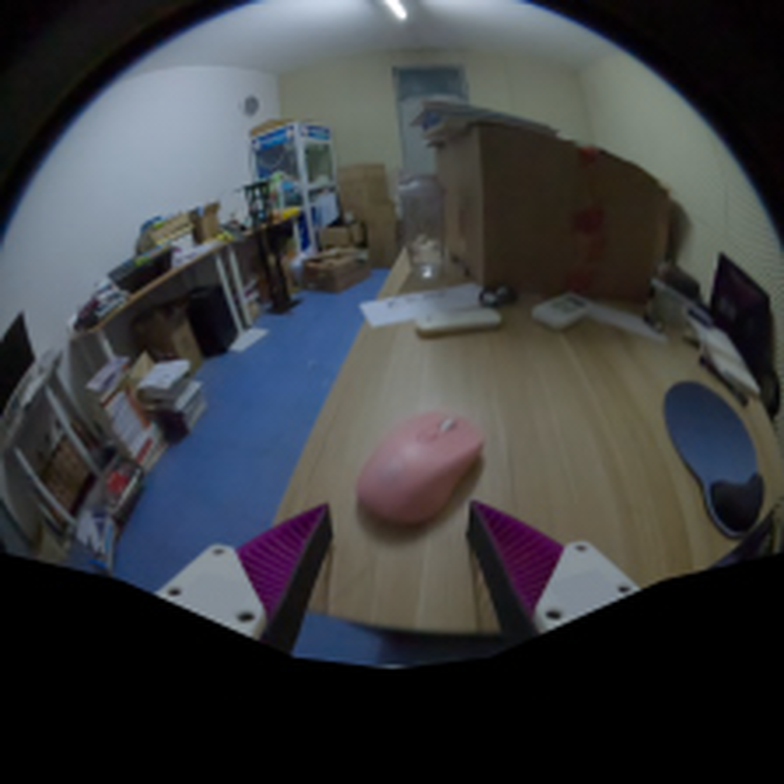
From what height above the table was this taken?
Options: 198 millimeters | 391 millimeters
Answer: 198 millimeters
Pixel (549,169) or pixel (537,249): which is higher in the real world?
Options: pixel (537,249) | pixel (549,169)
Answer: pixel (549,169)
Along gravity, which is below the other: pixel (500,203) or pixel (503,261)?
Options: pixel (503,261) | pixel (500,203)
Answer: pixel (503,261)
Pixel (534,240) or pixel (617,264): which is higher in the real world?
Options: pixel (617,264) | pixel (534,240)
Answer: pixel (534,240)
